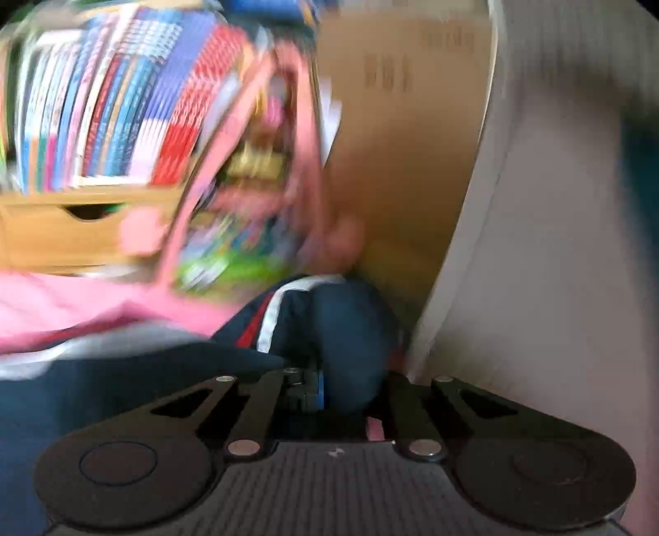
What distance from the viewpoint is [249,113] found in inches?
6.73

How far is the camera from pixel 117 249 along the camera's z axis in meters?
0.252

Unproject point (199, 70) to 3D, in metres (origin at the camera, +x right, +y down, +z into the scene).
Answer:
(-0.152, -0.236, 0.255)

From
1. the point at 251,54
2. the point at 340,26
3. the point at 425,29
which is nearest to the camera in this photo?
the point at 425,29

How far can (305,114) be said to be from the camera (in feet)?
0.589

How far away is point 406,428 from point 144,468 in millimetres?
57

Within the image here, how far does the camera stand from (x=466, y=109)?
0.174m

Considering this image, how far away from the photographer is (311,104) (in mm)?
178

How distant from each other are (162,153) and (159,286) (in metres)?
0.186

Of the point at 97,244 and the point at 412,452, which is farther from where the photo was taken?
the point at 97,244

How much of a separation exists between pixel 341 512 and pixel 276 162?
203 millimetres

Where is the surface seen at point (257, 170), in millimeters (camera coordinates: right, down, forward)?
(-54, -78, 196)

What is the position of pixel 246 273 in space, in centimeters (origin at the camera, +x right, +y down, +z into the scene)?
(-6.5, -0.8, 21.7)

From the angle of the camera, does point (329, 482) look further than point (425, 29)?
No

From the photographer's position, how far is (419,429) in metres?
0.063

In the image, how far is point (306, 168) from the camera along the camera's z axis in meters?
0.199

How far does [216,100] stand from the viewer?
275 millimetres

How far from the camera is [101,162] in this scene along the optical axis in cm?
24.2

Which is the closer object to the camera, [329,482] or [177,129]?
[329,482]

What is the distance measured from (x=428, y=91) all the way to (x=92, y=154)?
0.332m

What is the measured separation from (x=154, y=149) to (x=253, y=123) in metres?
0.182

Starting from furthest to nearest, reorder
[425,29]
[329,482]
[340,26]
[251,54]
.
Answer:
[251,54] > [340,26] > [425,29] > [329,482]

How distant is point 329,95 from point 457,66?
11.9 centimetres
